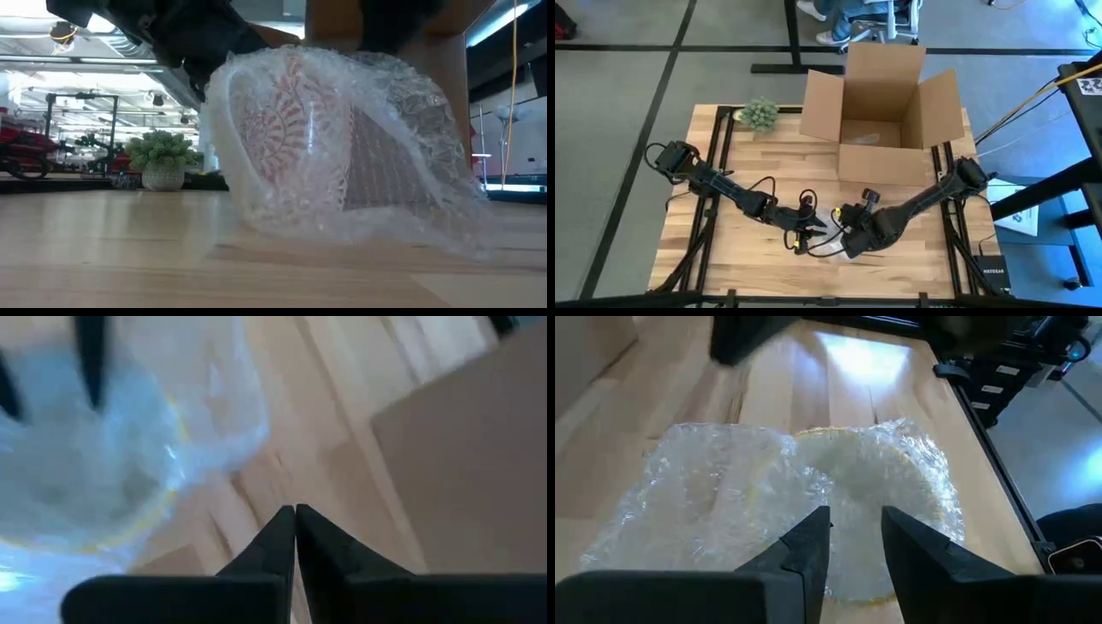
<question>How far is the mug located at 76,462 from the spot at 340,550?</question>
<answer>Roughly 199mm.</answer>
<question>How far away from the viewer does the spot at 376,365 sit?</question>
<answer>Roughly 294mm.</answer>
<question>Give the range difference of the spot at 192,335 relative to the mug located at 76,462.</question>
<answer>Roughly 45mm.</answer>
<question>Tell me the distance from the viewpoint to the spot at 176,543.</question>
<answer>Roughly 200mm.</answer>
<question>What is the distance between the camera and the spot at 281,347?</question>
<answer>Roughly 261mm.</answer>
